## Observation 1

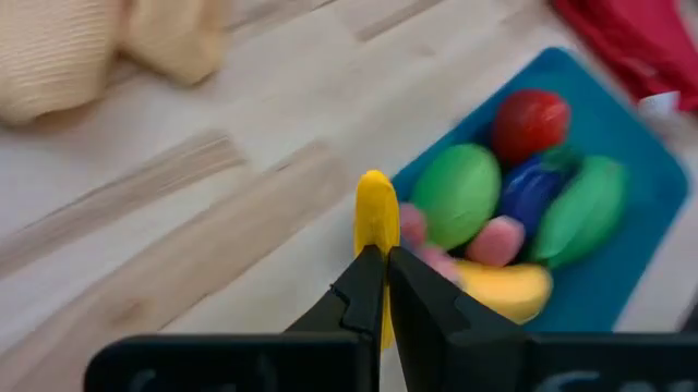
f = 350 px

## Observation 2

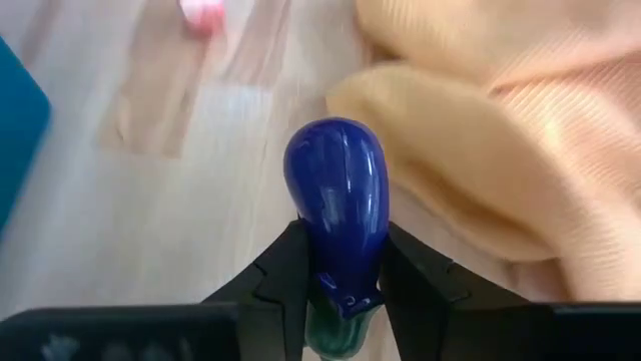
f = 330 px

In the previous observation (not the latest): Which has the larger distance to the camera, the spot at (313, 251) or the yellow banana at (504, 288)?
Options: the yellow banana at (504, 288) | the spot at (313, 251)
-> the spot at (313, 251)
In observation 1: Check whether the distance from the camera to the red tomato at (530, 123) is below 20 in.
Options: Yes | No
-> Yes
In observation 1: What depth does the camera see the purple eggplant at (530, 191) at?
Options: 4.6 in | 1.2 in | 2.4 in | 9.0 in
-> 9.0 in
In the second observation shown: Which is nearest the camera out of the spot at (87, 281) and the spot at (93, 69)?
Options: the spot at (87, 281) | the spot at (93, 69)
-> the spot at (87, 281)
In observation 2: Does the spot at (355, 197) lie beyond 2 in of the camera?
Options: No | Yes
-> Yes
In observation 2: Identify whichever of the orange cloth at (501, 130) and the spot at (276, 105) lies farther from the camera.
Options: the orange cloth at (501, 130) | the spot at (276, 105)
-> the spot at (276, 105)
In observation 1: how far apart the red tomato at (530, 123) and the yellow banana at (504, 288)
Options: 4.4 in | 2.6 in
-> 4.4 in
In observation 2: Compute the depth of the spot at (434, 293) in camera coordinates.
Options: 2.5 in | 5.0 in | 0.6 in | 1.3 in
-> 2.5 in
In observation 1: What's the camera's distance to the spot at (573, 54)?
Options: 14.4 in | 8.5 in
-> 14.4 in
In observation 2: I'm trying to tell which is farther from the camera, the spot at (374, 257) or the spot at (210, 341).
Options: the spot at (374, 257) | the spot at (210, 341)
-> the spot at (374, 257)
